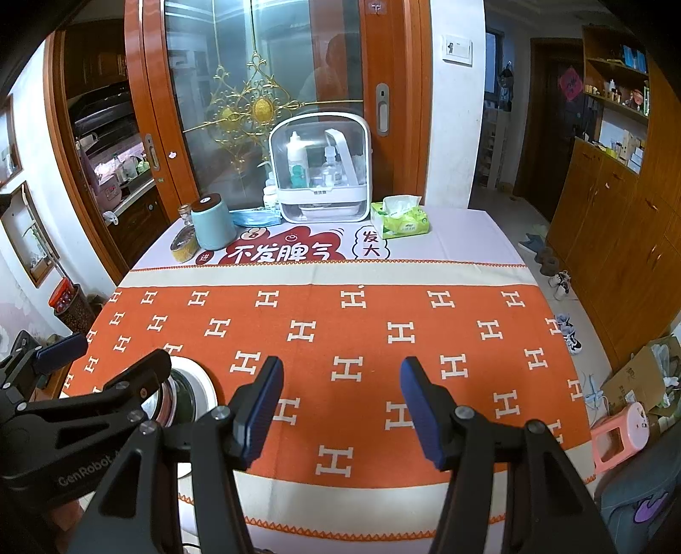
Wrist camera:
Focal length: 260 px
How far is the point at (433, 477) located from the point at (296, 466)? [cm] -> I get 18.6 centimeters.
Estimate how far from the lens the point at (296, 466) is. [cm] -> Somewhere near 29.4 centimeters.
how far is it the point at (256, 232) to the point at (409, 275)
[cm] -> Approximately 45.0 centimeters.
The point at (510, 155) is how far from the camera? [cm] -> It's roughly 237.5 centimeters from the lens.
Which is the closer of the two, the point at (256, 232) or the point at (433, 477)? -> The point at (433, 477) sits closer.
